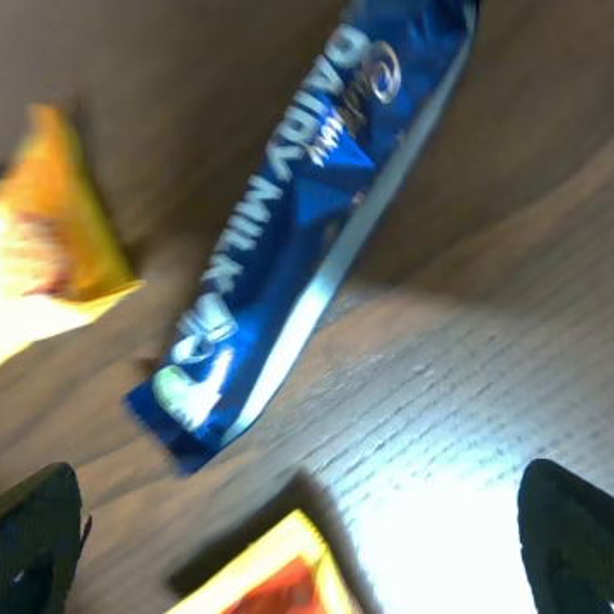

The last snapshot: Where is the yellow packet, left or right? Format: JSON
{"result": "left"}
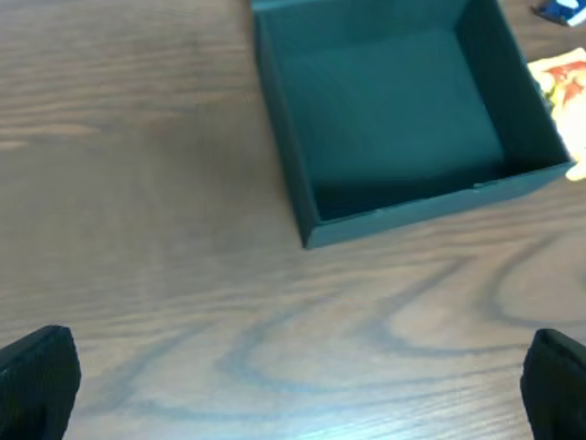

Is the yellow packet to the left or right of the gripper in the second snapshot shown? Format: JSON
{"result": "right"}
